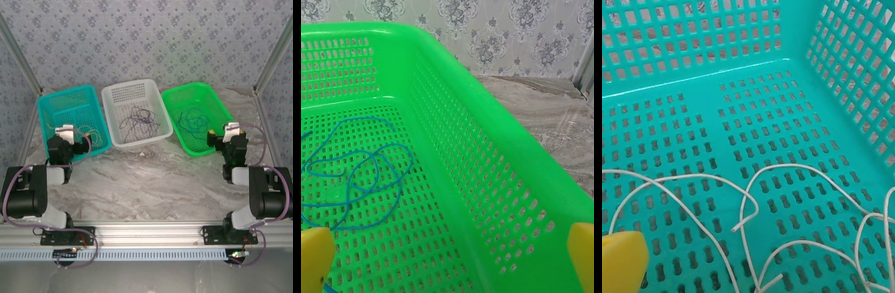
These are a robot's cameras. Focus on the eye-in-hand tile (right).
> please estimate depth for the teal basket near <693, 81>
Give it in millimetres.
about 305 mm
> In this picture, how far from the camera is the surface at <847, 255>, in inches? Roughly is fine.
about 7 in
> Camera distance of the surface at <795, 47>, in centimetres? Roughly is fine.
about 30 cm
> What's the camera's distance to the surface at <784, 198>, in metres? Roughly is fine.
about 0.21 m
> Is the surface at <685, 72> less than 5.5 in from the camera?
no
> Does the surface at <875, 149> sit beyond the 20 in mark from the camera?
no
